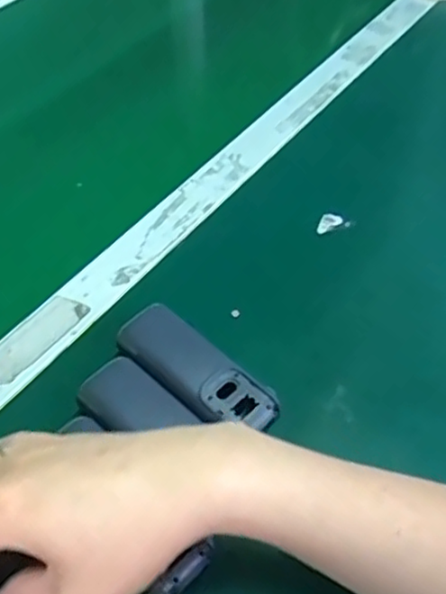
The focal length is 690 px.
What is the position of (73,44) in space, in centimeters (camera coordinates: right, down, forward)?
(-22.5, -38.1, 102.2)

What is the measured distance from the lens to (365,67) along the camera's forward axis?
0.66 m

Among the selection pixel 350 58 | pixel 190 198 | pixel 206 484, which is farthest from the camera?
pixel 350 58

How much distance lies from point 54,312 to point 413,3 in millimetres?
536

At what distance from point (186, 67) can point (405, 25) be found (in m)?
0.54

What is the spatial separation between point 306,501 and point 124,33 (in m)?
0.96

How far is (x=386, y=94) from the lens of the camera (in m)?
0.64

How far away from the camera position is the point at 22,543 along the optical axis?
0.28m

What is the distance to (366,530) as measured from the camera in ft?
0.94

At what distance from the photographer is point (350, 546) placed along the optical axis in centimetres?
28.9

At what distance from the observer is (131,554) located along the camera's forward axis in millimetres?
285

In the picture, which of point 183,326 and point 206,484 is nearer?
point 206,484

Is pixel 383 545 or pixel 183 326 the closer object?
pixel 383 545

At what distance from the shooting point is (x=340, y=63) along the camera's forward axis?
685 mm

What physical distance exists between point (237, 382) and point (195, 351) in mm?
35

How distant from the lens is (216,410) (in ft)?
1.29

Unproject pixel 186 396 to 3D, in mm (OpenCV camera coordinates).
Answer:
(-21, 58, 400)

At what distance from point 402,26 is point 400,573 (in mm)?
599

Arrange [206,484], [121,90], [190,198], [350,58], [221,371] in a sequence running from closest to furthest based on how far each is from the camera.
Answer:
[206,484]
[221,371]
[190,198]
[350,58]
[121,90]

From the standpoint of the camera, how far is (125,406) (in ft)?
1.29

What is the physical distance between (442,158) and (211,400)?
1.139 ft

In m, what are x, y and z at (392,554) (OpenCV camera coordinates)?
(0.069, 0.105, 0.288)

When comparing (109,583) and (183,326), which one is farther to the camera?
(183,326)
